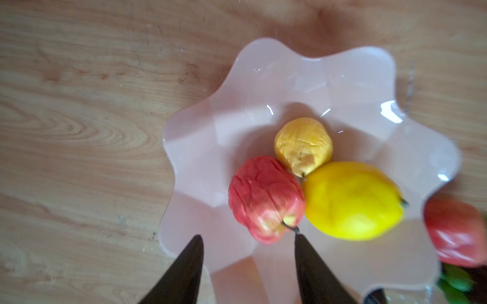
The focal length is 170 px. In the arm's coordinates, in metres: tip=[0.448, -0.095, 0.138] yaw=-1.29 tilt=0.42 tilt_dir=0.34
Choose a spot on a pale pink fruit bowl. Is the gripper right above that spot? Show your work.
Pale pink fruit bowl: pixel (211, 148)
Going straight down, the gripper lands at: (247, 208)
Gap right in the picture ≈ -0.038 m
Gap up in the picture ≈ 0.045 m
Picture right, in the arm's axes = (cos(yaw), sin(yaw)) = (cos(-1.29), sin(-1.29)) = (0.277, -0.961)
Picture up, in the arm's axes = (-sin(yaw), cos(yaw)) = (0.961, 0.277)
Move = gap right × picture right + gap up × picture up = -0.038 × (0.277, -0.961) + 0.045 × (0.961, 0.277) = (0.033, 0.049) m
Target = tip + move = (0.448, -0.095) + (0.033, 0.049) = (0.481, -0.046) m
Length of the move = √(0.033² + 0.049²) = 0.059 m
Lined up (within 0.02 m)? 0.059 ≥ 0.02, so no
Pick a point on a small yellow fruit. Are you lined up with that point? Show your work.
Small yellow fruit: pixel (302, 145)
Going straight down, the gripper lands at: (247, 208)
Gap right in the picture ≈ 0.050 m
Gap up in the picture ≈ 0.048 m
Picture right, in the arm's axes = (cos(yaw), sin(yaw)) = (cos(-1.29), sin(-1.29)) = (0.277, -0.961)
Picture up, in the arm's axes = (-sin(yaw), cos(yaw)) = (0.961, 0.277)
Move = gap right × picture right + gap up × picture up = 0.050 × (0.277, -0.961) + 0.048 × (0.961, 0.277) = (0.060, -0.035) m
Target = tip + move = (0.448, -0.095) + (0.060, -0.035) = (0.508, -0.130) m
Length of the move = √(0.060² + (-0.035)²) = 0.069 m
Lined up (within 0.02 m)? 0.069 ≥ 0.02, so no
